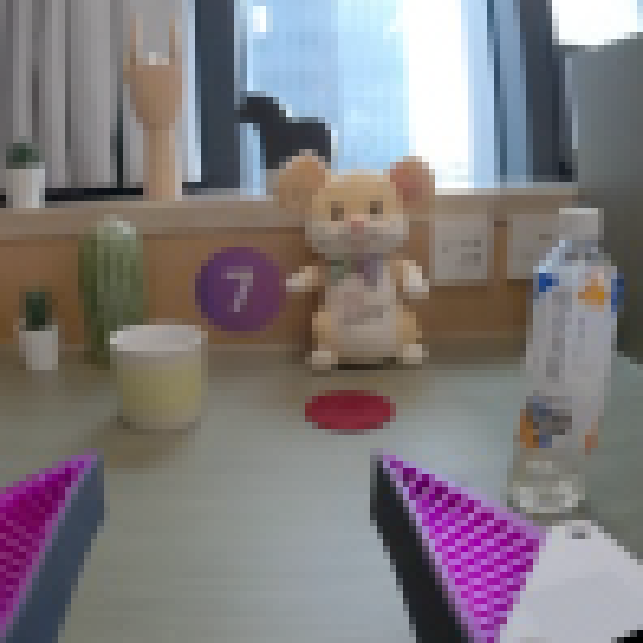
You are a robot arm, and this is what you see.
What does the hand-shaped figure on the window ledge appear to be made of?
Wood
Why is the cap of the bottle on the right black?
The cap of the bottle is not black; it is white.
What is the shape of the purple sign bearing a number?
The purple sign is round.
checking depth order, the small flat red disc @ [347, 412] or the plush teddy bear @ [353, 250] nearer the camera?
small flat red disc
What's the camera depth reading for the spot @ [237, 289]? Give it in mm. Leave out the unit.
758
